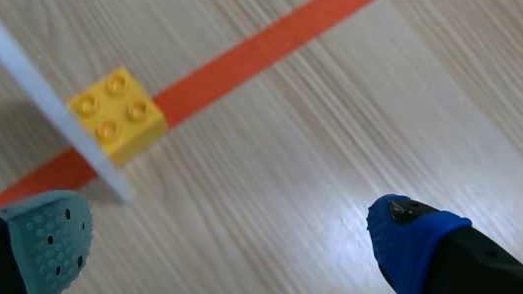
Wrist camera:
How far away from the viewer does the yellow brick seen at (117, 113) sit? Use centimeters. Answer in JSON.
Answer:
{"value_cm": 17.6}
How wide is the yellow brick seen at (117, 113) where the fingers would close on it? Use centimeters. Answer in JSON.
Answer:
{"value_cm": 3.1}
